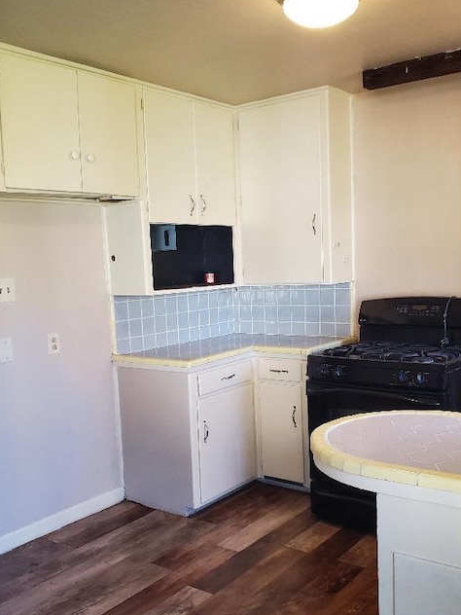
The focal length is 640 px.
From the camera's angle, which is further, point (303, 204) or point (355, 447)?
point (303, 204)

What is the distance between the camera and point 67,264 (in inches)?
138

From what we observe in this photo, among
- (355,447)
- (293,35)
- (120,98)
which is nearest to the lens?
(355,447)

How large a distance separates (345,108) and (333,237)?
31.6 inches

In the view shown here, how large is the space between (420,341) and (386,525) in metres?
2.21

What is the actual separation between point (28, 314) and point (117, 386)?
29.0 inches

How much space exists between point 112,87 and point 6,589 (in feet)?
8.03

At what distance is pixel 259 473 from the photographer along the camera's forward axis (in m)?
3.98

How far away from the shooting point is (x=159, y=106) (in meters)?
3.58

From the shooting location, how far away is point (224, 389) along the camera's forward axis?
3695 millimetres

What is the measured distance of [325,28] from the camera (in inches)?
108

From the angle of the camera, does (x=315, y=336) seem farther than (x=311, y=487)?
Yes

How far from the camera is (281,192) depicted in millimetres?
3994

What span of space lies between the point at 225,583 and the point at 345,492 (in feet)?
2.79

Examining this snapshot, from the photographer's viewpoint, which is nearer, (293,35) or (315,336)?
(293,35)

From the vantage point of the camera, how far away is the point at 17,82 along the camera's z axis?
2847 mm

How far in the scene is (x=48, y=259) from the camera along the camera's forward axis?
11.2ft

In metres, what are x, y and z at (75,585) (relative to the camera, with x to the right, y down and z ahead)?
(-0.70, 1.25, 2.83)

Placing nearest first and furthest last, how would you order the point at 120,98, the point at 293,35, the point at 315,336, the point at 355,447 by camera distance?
the point at 355,447 → the point at 293,35 → the point at 120,98 → the point at 315,336

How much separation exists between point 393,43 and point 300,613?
2543 millimetres

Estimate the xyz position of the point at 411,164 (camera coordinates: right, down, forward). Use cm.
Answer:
(107, -84, 382)

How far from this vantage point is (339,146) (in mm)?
3917

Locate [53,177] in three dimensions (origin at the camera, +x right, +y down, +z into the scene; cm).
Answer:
(-82, -60, 300)
